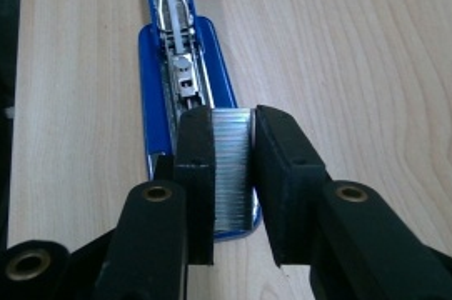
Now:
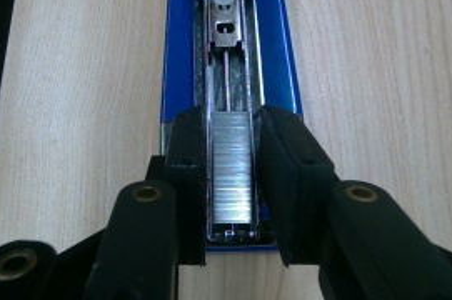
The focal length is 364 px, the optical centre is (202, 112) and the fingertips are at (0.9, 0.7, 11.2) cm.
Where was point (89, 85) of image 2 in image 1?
[85, 134]
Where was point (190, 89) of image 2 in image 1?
[166, 127]
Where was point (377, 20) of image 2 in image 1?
[289, 67]
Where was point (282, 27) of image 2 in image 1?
[224, 77]
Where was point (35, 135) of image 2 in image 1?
[47, 178]
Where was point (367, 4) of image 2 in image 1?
[281, 56]
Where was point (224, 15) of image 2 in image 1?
[184, 75]
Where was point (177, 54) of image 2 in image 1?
[152, 103]
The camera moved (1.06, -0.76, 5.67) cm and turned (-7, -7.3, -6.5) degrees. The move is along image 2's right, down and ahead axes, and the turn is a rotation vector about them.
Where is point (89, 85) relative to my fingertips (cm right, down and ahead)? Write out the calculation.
In image 1: (85, 134)
Lens distortion: small
Without the rotation = (85, 134) rotated by (7, 7.3, 6.5) degrees = (135, 79)
Parallax in x = 135 - 89 = 46 px
Pixels from centre = 135 - 202 = -67 px
Depth = (focal length × move right - pixels from centre × move ahead) / parallax = (364 × 1.06 - (-67) × 5.67) / 46 = (385.84 - (-379.89)) / 46 = 765.73 / 46 = 16.6 cm
Right of the camera = (x - centre x) × depth / focal length = (89 - 202) × 16.6 / 364 = -5.2 cm
Down from the camera = (y - centre y) × depth / focal length = (85 - 112) × 16.6 / 364 = -1.2 cm
From the fingertips = (right, down, depth) - fingertips = (-5.2, -1.2, 16.6) - (0.9, 0.7, 11.2) = (-6.1, -1.9, 5.4) cm
Between the fingers? no
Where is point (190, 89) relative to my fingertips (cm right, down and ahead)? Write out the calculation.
In image 1: (166, 127)
Lens distortion: small
Without the rotation = (166, 127) rotated by (7, 7.3, 6.5) degrees = (213, 81)
Parallax in x = 213 - 190 = 23 px
Pixels from centre = 213 - 202 = 11 px
Depth = (focal length × move right - pixels from centre × move ahead) / parallax = (364 × 1.06 - 11 × 5.67) / 23 = (385.84 - 62.37) / 23 = 323.47 / 23 = 14.1 cm
Right of the camera = (x - centre x) × depth / focal length = (190 - 202) × 14.1 / 364 = -0.5 cm
Down from the camera = (y - centre y) × depth / focal length = (89 - 112) × 14.1 / 364 = -0.9 cm
From the fingertips = (right, down, depth) - fingertips = (-0.5, -0.9, 14.1) - (0.9, 0.7, 11.2) = (-1.4, -1.6, 2.9) cm
Between the fingers? no
